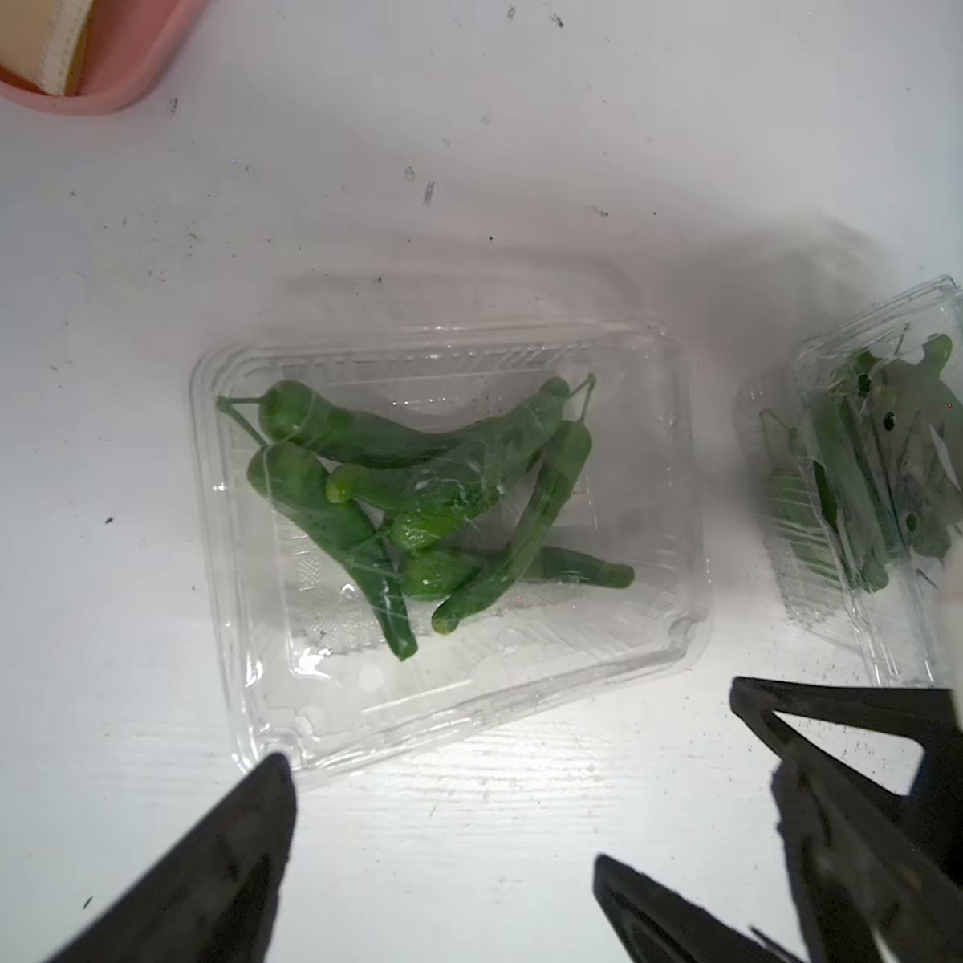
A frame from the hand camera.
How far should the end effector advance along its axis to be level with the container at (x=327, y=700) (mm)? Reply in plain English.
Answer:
The fingertips would draw level with the container at (x=327, y=700) after a forward move of 98 millimeters.
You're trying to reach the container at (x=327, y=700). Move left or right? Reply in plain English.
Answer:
Relative to the gripper, the container at (x=327, y=700) is on the left.
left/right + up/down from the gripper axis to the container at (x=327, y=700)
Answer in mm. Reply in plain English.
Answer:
To center the container at (x=327, y=700) on the tool axis, the gripper moves 82 millimeters left and 92 millimeters down.
